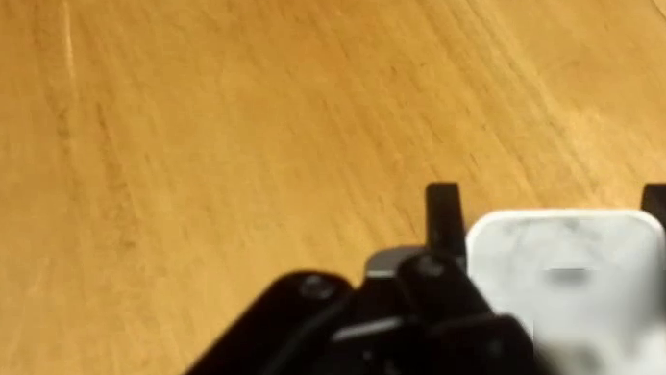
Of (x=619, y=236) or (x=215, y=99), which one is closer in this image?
(x=619, y=236)

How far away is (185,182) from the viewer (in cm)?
23.3

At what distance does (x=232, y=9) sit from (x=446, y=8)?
8.6 centimetres

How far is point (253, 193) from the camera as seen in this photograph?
0.233 meters

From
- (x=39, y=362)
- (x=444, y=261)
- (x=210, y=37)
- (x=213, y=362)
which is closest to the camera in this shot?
(x=213, y=362)

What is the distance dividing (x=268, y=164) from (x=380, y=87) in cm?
5.5

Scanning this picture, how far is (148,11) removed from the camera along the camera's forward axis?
0.276 m

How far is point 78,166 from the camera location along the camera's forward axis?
0.234 metres

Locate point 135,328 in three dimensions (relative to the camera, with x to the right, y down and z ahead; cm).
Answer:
(-5.3, 3.9, 20.3)

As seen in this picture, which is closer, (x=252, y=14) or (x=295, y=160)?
(x=295, y=160)

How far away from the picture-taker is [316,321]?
109 millimetres

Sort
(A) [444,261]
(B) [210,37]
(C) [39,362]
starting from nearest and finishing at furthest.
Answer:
(A) [444,261]
(C) [39,362]
(B) [210,37]

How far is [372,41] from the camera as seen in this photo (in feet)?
0.912

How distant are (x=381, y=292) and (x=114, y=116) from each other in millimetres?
149

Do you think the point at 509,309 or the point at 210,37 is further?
the point at 210,37

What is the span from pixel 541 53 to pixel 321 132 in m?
0.102

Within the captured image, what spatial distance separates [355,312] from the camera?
119 mm

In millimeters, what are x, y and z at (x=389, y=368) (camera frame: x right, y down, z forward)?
(10, 31, 119)

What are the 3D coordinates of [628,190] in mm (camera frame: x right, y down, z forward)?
(108, 1, 246)

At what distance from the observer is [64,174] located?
0.232 meters

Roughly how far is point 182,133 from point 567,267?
14.4 cm

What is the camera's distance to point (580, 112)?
10.46 inches
